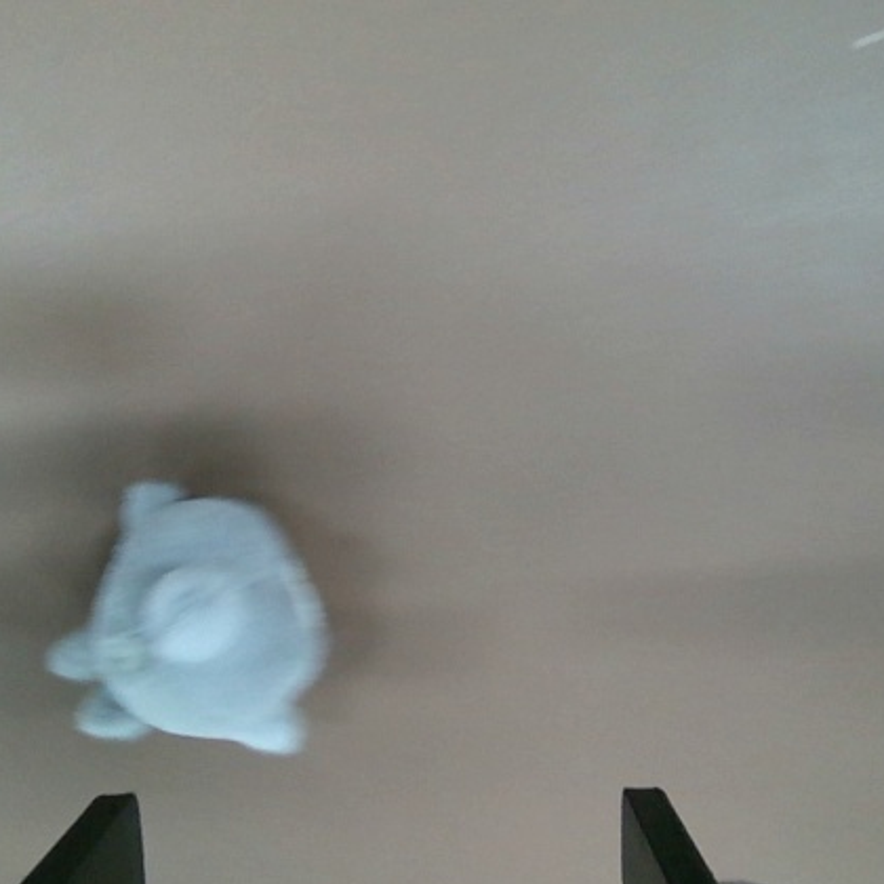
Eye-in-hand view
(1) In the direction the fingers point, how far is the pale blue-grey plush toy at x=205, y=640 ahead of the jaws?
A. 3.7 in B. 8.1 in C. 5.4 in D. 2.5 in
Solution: C. 5.4 in
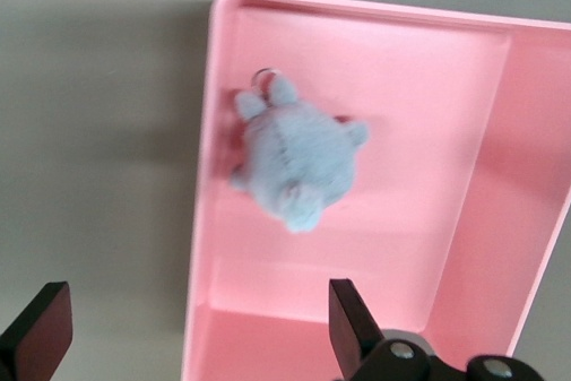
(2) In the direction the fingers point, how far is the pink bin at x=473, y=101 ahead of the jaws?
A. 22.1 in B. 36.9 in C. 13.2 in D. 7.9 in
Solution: D. 7.9 in
